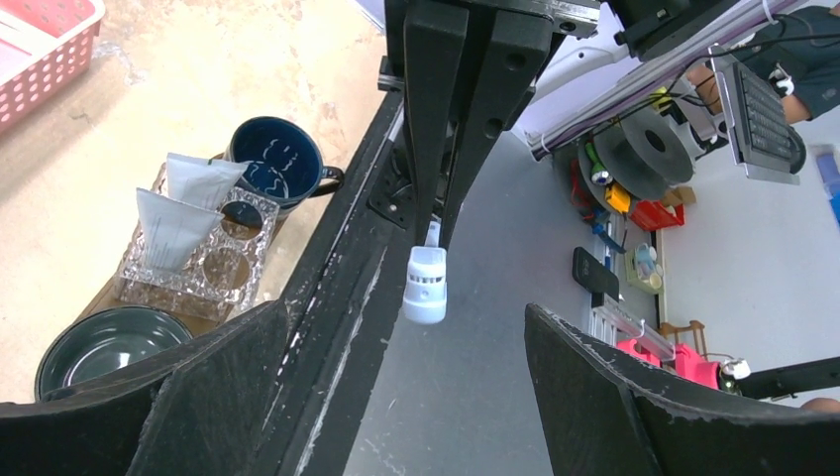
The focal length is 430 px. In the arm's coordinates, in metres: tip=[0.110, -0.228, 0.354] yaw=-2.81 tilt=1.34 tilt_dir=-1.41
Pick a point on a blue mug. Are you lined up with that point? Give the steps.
Blue mug: pixel (272, 146)
Spot straight below the gripper: (204, 393)
Error right in the picture ≈ 0.003 m
Error up in the picture ≈ 0.238 m
Picture right, in the arm's axes = (cos(yaw), sin(yaw)) = (cos(-2.81), sin(-2.81)) = (-0.946, -0.326)
Picture up, in the arm's axes = (-sin(yaw), cos(yaw)) = (0.326, -0.946)
Move = error right * picture right + error up * picture up = 0.003 * (-0.946, -0.326) + 0.238 * (0.326, -0.946) = (0.075, -0.226) m
Goal = tip + move = (0.110, -0.228) + (0.075, -0.226) = (0.185, -0.454) m
Distance to move = sqrt(0.075^2 + (-0.226)^2) = 0.238 m
Lined up (within 0.02 m)? 0.238 >= 0.02, so no
